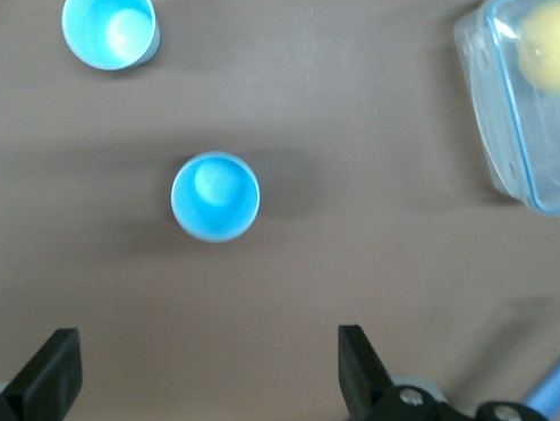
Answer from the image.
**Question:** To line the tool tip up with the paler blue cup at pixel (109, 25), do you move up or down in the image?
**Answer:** Up

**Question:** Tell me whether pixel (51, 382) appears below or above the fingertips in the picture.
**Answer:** Below

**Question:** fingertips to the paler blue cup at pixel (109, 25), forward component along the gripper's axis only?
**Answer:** ~288 mm

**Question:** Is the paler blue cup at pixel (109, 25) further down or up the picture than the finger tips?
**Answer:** Up

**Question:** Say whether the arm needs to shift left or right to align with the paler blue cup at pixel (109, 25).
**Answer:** Left

